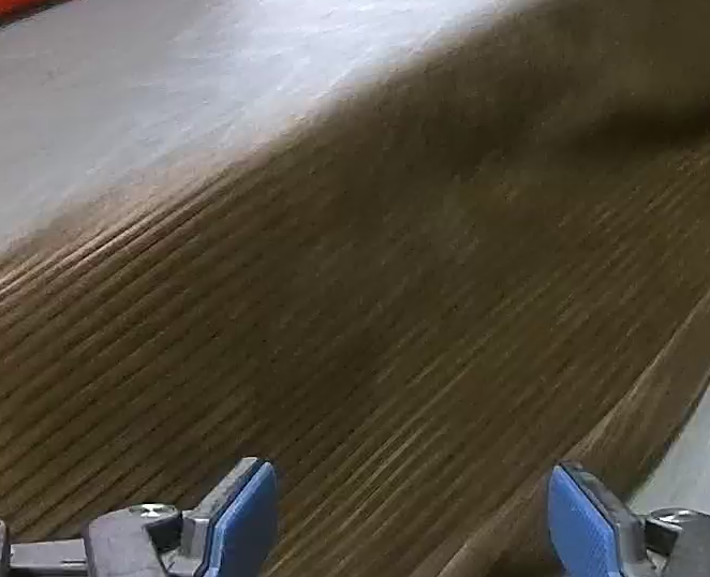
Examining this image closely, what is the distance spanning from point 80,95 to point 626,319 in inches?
15.01

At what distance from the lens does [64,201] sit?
0.413 metres

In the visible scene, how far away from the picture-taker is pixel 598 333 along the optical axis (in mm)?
279

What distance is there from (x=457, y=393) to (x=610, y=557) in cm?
16.7

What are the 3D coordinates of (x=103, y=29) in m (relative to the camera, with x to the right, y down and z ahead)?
(-0.196, -0.197, 0.571)

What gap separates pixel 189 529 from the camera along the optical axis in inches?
4.05

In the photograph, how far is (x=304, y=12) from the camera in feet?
1.747

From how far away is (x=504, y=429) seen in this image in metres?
0.257

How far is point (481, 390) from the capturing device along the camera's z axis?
26.3 centimetres

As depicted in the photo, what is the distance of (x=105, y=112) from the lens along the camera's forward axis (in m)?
0.476

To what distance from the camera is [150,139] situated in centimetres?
44.2

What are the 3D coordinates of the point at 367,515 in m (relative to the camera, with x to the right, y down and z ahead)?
(0.003, 0.070, 0.240)

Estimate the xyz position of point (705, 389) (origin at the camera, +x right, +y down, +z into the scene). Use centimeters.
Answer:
(12.6, 3.7, 26.8)

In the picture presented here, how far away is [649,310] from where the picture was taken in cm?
28.5
